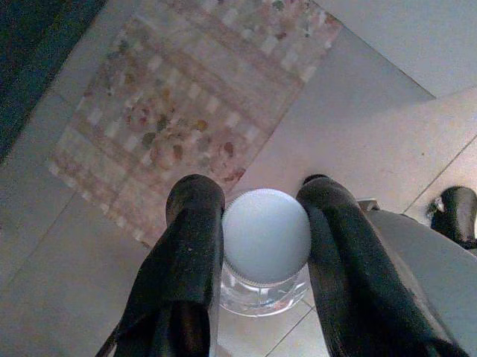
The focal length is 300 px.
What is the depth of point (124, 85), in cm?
68.9
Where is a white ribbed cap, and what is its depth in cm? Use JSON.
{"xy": [267, 241], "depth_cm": 8.6}
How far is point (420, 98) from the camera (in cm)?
60.6
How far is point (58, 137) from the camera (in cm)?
72.5
